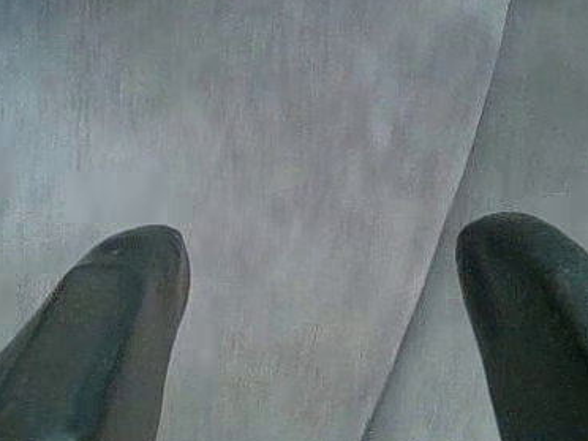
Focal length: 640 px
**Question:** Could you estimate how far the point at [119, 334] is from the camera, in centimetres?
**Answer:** 6.8cm.

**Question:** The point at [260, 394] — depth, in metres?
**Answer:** 0.275m.

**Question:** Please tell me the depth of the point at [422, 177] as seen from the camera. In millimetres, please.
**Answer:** 330mm.

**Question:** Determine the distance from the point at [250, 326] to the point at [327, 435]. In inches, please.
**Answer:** 2.4in.

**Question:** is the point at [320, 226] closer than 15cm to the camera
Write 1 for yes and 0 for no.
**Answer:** 0

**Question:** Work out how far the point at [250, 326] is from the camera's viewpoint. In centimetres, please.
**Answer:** 27.5cm.

